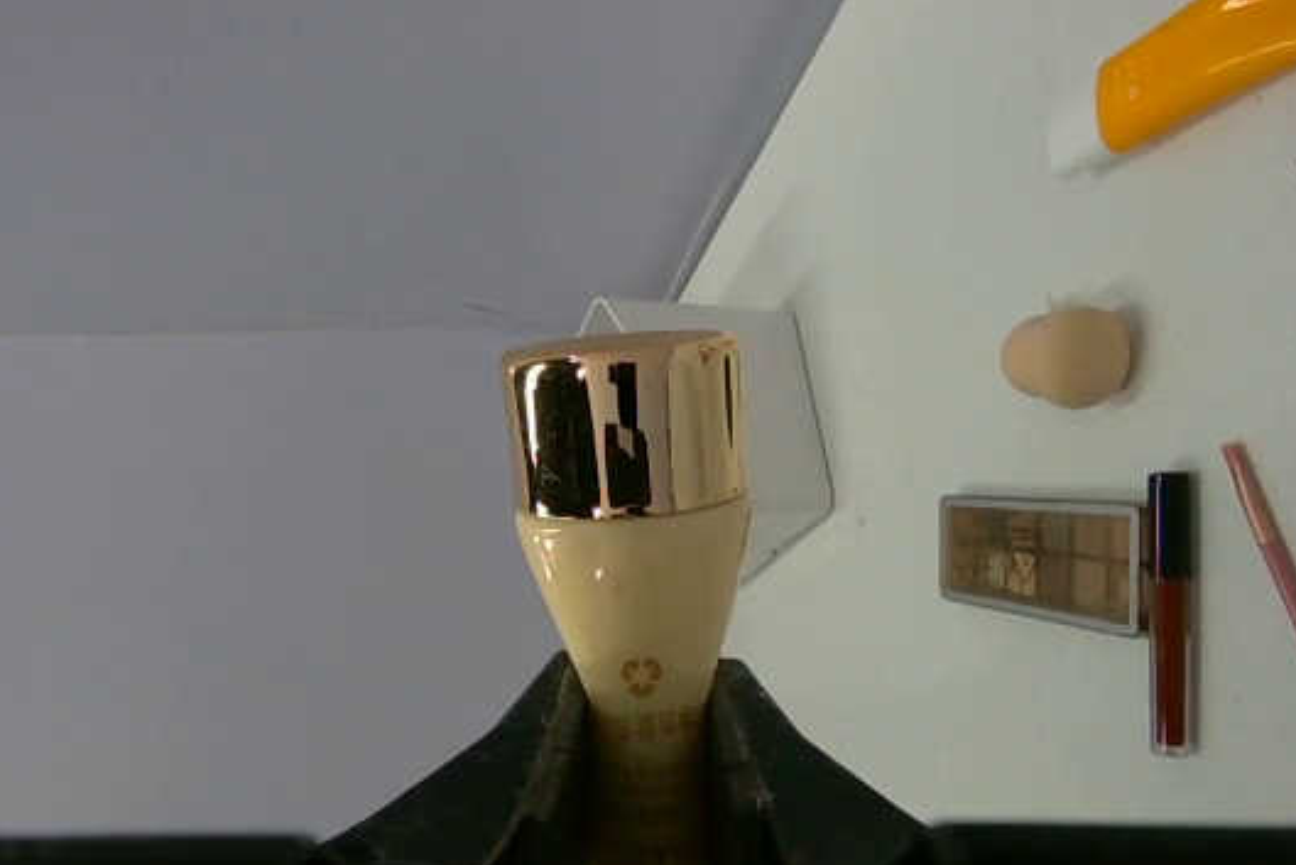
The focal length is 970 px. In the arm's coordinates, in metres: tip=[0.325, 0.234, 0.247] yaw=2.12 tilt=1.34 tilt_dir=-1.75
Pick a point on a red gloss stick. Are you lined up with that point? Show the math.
Red gloss stick: pixel (1167, 486)
Where the gripper would land if lowered straight down: right of the picture
Error right in the picture ≈ -0.136 m
Error up in the picture ≈ 0.009 m
Picture right, in the arm's axes = (cos(yaw), sin(yaw)) = (cos(2.12), sin(2.12)) = (-0.522, 0.853)
Picture up, in the arm's axes = (-sin(yaw), cos(yaw)) = (-0.853, -0.522)
Move = error right × picture right + error up × picture up = -0.136 × (-0.522, 0.853) + 0.009 × (-0.853, -0.522) = (0.063, -0.121) m
New position = tip + move = (0.325, 0.234) + (0.063, -0.121) = (0.388, 0.113) m
Length of the move = √(0.063² + (-0.121)²) = 0.136 m
Lined up (within 0.02 m)? 0.136 ≥ 0.02, so no
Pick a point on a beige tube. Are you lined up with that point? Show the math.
Beige tube: pixel (635, 510)
Where the gripper would land if lowered straight down: right of the picture
Error right in the picture ≈ 0.025 m (as if seen from straight overhead; perspective puts the point's pixel left of the landing spot)
Error up in the picture ≈ 0.029 m
Picture right, in the arm's axes = (cos(yaw), sin(yaw)) = (cos(2.12), sin(2.12)) = (-0.522, 0.853)
Picture up, in the arm's axes = (-sin(yaw), cos(yaw)) = (-0.853, -0.522)
Move = error right × picture right + error up × picture up = 0.025 × (-0.522, 0.853) + 0.029 × (-0.853, -0.522) = (-0.038, 0.006) m
New position = tip + move = (0.325, 0.234) + (-0.038, 0.006) = (0.287, 0.240) m
Length of the move = √((-0.038)² + 0.006²) = 0.038 m
Lined up (within 0.02 m)? 0.038 ≥ 0.02, so no
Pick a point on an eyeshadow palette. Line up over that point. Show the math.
Eyeshadow palette: pixel (1054, 559)
Where the gripper would land if lowered straight down: right of the picture
Error right in the picture ≈ -0.196 m
Error up in the picture ≈ -0.028 m
Picture right, in the arm's axes = (cos(yaw), sin(yaw)) = (cos(2.12), sin(2.12)) = (-0.522, 0.853)
Picture up, in the arm's axes = (-sin(yaw), cos(yaw)) = (-0.853, -0.522)
Move = error right × picture right + error up × picture up = -0.196 × (-0.522, 0.853) + (-0.028) × (-0.853, -0.522) = (0.126, -0.153) m
New position = tip + move = (0.325, 0.234) + (0.126, -0.153) = (0.451, 0.081) m
Length of the move = √(0.126² + (-0.153)²) = 0.198 m
Lined up before moving (within 0.02 m)? 0.198 ≥ 0.02, so no
